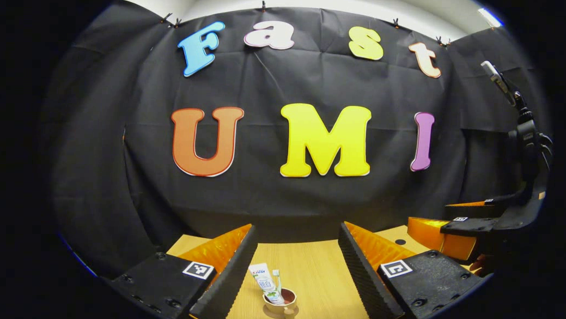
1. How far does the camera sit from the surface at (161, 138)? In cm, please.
Approx. 57.6 cm
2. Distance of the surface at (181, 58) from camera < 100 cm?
Yes
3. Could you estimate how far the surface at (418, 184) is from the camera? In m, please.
Approx. 0.622 m
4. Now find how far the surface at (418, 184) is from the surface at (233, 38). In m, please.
Approx. 1.170 m
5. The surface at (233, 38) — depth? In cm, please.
Approx. 59.4 cm
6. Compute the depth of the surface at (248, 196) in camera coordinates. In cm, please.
Approx. 61.1 cm
